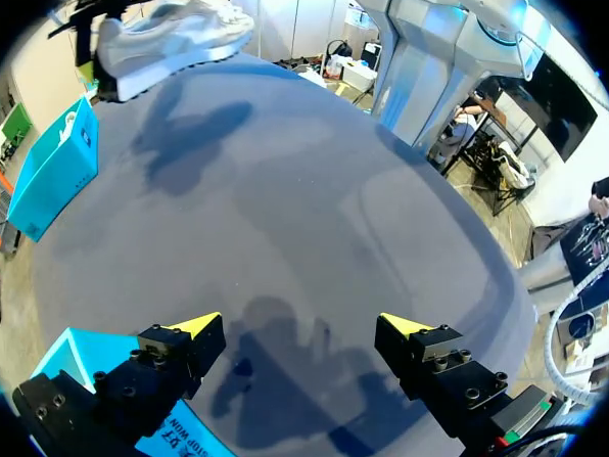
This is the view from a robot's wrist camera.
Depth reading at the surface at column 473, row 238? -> 13.8 in or so.
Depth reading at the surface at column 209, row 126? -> 16.1 in or so.
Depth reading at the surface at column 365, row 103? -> 73.5 in or so.
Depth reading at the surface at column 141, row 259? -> 10.4 in or so.
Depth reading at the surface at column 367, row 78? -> 71.4 in or so.
